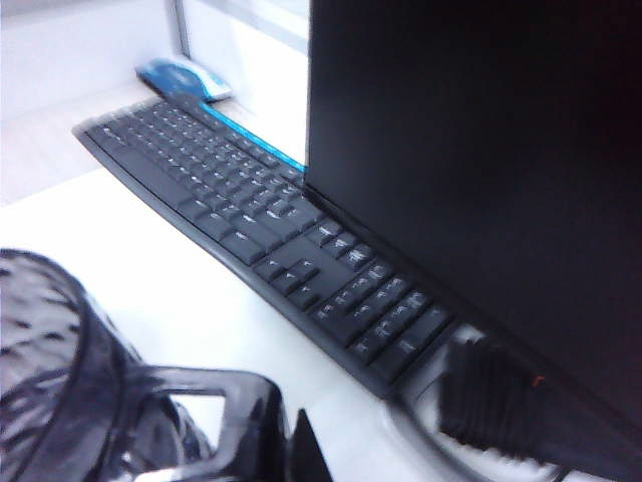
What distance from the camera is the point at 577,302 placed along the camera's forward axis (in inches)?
8.02

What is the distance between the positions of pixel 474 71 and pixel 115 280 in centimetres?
31.9

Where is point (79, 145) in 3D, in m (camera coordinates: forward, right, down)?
(0.570, -0.307, -0.117)

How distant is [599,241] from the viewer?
182 millimetres

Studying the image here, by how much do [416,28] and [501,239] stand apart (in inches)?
4.09

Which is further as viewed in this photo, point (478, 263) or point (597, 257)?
point (478, 263)

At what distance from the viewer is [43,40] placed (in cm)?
59.0

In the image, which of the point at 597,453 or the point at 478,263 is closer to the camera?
the point at 478,263

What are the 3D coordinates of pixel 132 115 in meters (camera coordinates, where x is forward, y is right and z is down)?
(0.521, -0.220, -0.140)

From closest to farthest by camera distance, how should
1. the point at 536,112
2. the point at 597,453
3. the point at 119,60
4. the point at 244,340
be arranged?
the point at 536,112, the point at 597,453, the point at 244,340, the point at 119,60

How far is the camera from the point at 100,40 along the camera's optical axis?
638mm

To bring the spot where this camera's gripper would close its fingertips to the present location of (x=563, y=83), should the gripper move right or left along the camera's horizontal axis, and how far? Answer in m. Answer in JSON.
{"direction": "right", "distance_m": 0.094}

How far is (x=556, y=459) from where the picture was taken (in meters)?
0.28

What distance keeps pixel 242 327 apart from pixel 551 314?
0.726 feet

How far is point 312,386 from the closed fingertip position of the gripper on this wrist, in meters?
0.24

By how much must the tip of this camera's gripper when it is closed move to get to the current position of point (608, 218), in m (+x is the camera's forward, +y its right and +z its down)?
(0.079, 0.116, -0.045)

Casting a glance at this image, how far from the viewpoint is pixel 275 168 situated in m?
0.46

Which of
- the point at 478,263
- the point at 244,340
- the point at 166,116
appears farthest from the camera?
the point at 166,116

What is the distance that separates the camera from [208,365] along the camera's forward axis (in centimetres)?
32.9

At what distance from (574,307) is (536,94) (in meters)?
0.10

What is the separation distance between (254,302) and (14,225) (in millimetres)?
239

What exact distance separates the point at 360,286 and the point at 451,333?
0.07 m

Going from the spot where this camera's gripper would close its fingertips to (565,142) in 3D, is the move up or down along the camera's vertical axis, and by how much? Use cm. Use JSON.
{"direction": "up", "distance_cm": 7.4}

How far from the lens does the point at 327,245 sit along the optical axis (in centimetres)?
38.3

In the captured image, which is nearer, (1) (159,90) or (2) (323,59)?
(2) (323,59)

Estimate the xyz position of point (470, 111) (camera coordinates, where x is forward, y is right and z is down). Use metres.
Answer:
(0.199, 0.063, -0.055)

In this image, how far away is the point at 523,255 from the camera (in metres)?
0.21
